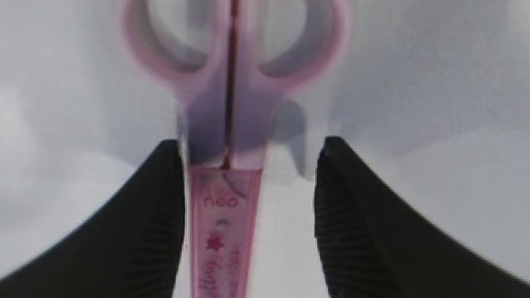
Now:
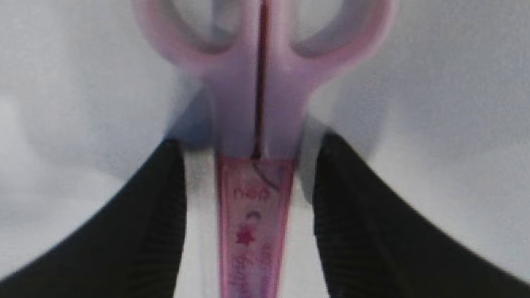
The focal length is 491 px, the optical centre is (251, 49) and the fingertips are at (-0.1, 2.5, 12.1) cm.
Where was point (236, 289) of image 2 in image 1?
[206, 293]
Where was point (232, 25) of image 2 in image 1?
[204, 47]
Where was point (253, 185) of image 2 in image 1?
[222, 194]
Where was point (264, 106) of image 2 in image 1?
[233, 121]
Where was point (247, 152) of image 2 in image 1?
[217, 163]
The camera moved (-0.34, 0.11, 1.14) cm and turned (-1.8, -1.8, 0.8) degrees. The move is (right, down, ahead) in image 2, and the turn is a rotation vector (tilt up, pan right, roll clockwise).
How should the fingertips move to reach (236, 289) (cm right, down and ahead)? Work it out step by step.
In image 1: (206, 293)
Lens distortion: small
Without the rotation = (206, 293) rotated by (1.8, 1.8, -0.8) degrees = (225, 274)
Parallax in y = 274 - 289 = -15 px
Pixels from centre = 274 - 49 = 225 px
Depth = (focal length · move down - pixels from centre · move ahead) / parallax = (491 · 0.11 - 225 · 1.14) / (-15) = (54.01 - 256.5) / (-15) = -202.49 / (-15) = 13.5 cm
Right of the camera = (x - centre x) · depth / focal length = (236 - 251) · 13.5 / 491 = -0.4 cm
Down from the camera = (y - centre y) · depth / focal length = (289 - 49) · 13.5 / 491 = 6.6 cm
Offset = (right, down, depth) - fingertips = (-0.4, 6.6, 13.5) - (-0.1, 2.5, 12.1) = (-0.3, 4.1, 1.4) cm
Is that point where the fingertips would close? no
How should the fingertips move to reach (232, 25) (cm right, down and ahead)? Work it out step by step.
In image 1: (204, 47)
Lens distortion: small
Without the rotation = (204, 47) rotated by (1.8, 1.8, -0.8) degrees = (219, 32)
Parallax in x = 219 - 232 = -13 px
Pixels from centre = 219 - 251 = -32 px
Depth = (focal length · move right - pixels from centre · move ahead) / parallax = (491 · (-0.34) - (-32) · 1.14) / (-13) = (-166.94 - (-36.48)) / (-13) = -130.46 / (-13) = 10.0 cm
Right of the camera = (x - centre x) · depth / focal length = (232 - 251) · 10.0 / 491 = -0.4 cm
Down from the camera = (y - centre y) · depth / focal length = (25 - 49) · 10.0 / 491 = -0.5 cm
Offset = (right, down, depth) - fingertips = (-0.4, -0.5, 10.0) - (-0.1, 2.5, 12.1) = (-0.3, -3.0, -2.1) cm
Is that point where the fingertips would close? no
